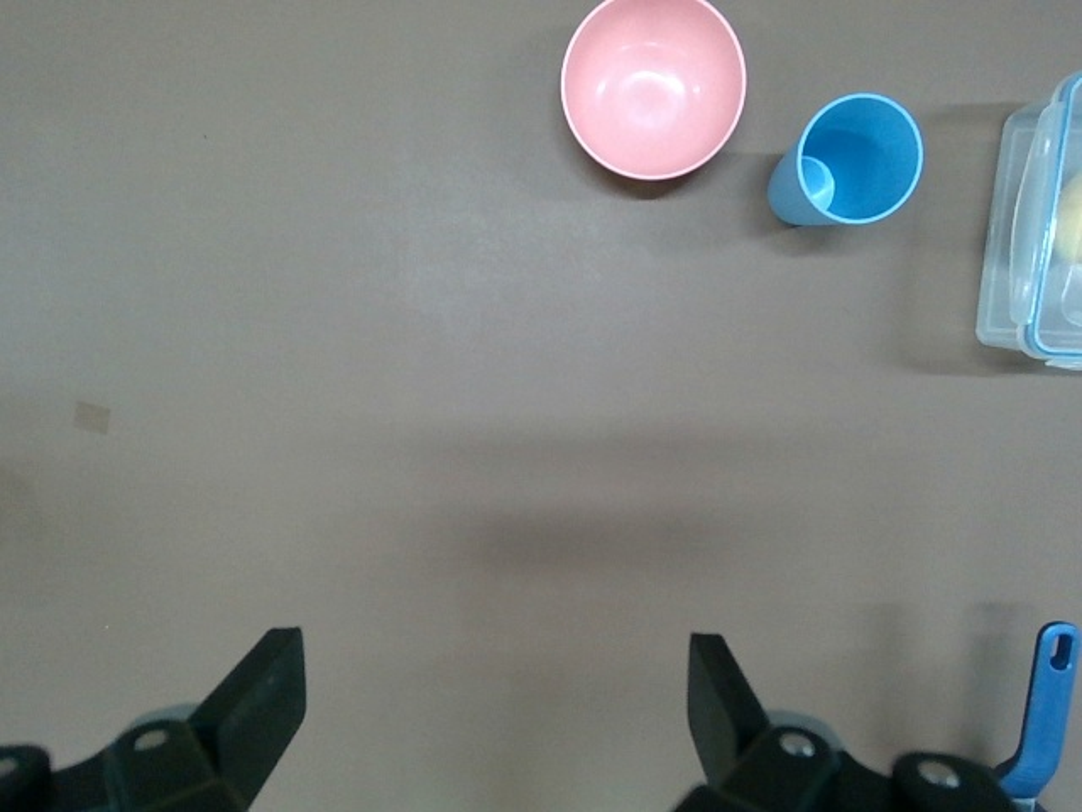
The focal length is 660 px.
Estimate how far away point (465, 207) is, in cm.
53.9
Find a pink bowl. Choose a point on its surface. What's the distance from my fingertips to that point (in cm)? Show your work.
Where the fingertips would meet: pixel (502, 647), depth: about 16.4 cm
Pink bowl: pixel (655, 75), depth: about 50.9 cm
Forward = object depth - fingertip depth = 50.9 - 16.4 = 34.5 cm
Right of the fingertips: about 9.7 cm
Down from the fingertips: about -32.1 cm
Distance = sqrt(forward^2 + right^2 + down^2) = sqrt(34.5^2 + 9.7^2 + (-32.1)^2) = 48.1 cm
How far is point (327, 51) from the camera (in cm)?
52.4
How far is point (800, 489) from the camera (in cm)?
56.8
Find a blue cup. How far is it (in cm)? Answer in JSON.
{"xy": [854, 164], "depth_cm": 49.4}
